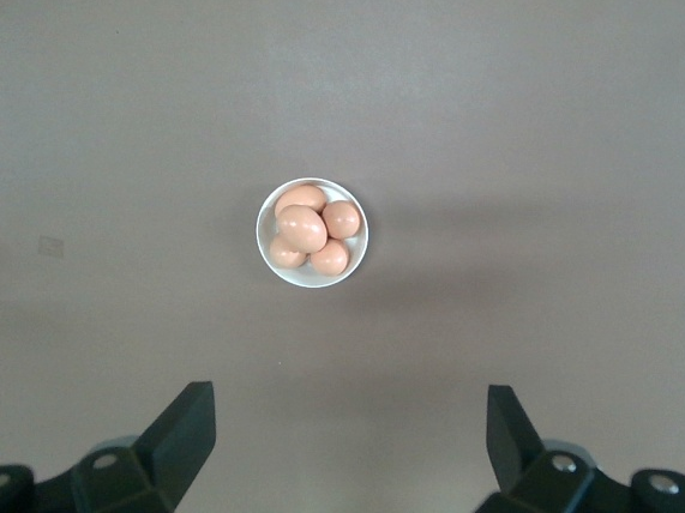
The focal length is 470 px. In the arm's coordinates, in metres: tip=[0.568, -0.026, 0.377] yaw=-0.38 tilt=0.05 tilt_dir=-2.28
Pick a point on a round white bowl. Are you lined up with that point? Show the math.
Round white bowl: at (302, 276)
Spot straight below the gripper: (379, 226)
Offset right in the image ≈ -0.083 m
Offset up in the image ≈ -0.048 m
Image right, in the arm's axes = (cos(yaw), sin(yaw)) = (cos(-0.38), sin(-0.38)) = (0.929, -0.371)
Image up, in the arm's axes = (-sin(yaw), cos(yaw)) = (0.371, 0.929)
Move = offset right * image right + offset up * image up = -0.083 * (0.929, -0.371) + (-0.048) * (0.371, 0.929) = (-0.095, -0.014) m
Goal = tip + move = (0.568, -0.026) + (-0.095, -0.014) = (0.473, -0.040) m
Length of the move = sqrt((-0.095)^2 + (-0.014)^2) = 0.096 m
Lined up (within 0.02 m)? 0.096 >= 0.02, so no
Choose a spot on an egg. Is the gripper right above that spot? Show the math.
Egg: at (300, 224)
Spot straight below the gripper: (379, 226)
Offset right in the image ≈ -0.078 m
Offset up in the image ≈ 0.013 m
Image right, in the arm's axes = (cos(yaw), sin(yaw)) = (cos(-0.38), sin(-0.38)) = (0.929, -0.371)
Image up, in the arm's axes = (-sin(yaw), cos(yaw)) = (0.371, 0.929)
Move = offset right * image right + offset up * image up = -0.078 * (0.929, -0.371) + 0.013 * (0.371, 0.929) = (-0.068, 0.041) m
Goal = tip + move = (0.568, -0.026) + (-0.068, 0.041) = (0.500, 0.015) m
Length of the move = sqrt((-0.068)^2 + 0.041^2) = 0.079 m
Lined up (within 0.02 m)? 0.079 >= 0.02, so no
